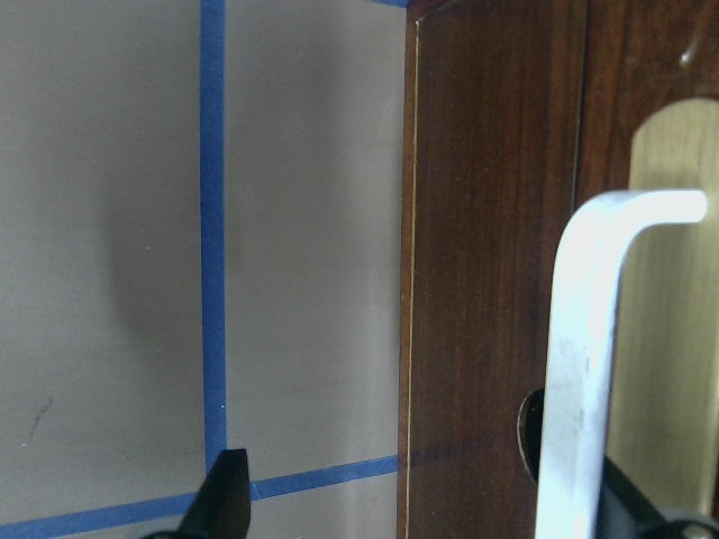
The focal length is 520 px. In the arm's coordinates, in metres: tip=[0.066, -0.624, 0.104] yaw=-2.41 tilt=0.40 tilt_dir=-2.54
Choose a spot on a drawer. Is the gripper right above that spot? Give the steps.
Drawer: at (663, 67)
Where the gripper would land: (304, 357)
Error right in the image ≈ 0.055 m
Error up in the image ≈ 0.112 m
Image right, in the arm's axes = (cos(yaw), sin(yaw)) = (cos(-2.41), sin(-2.41)) = (-0.744, -0.668)
Image up, in the arm's axes = (-sin(yaw), cos(yaw)) = (0.668, -0.744)
Move = error right × image right + error up × image up = 0.055 × (-0.744, -0.668) + 0.112 × (0.668, -0.744) = (0.034, -0.120) m
Goal = tip + move = (0.066, -0.624) + (0.034, -0.120) = (0.100, -0.744) m
Distance to move = √(0.034² + (-0.120)²) = 0.125 m
Lined up (within 0.02 m)? 0.125 ≥ 0.02, so no
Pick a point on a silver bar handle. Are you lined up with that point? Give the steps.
Silver bar handle: at (579, 359)
Where the gripper would land: (304, 357)
Error right in the image ≈ 0.017 m
Error up in the image ≈ 0.045 m
Image right, in the arm's axes = (cos(yaw), sin(yaw)) = (cos(-2.41), sin(-2.41)) = (-0.744, -0.668)
Image up, in the arm's axes = (-sin(yaw), cos(yaw)) = (0.668, -0.744)
Move = error right × image right + error up × image up = 0.017 × (-0.744, -0.668) + 0.045 × (0.668, -0.744) = (0.017, -0.045) m
Goal = tip + move = (0.066, -0.624) + (0.017, -0.045) = (0.083, -0.669) m
Distance to move = √(0.017² + (-0.045)²) = 0.048 m
Lined up (within 0.02 m)? 0.048 ≥ 0.02, so no
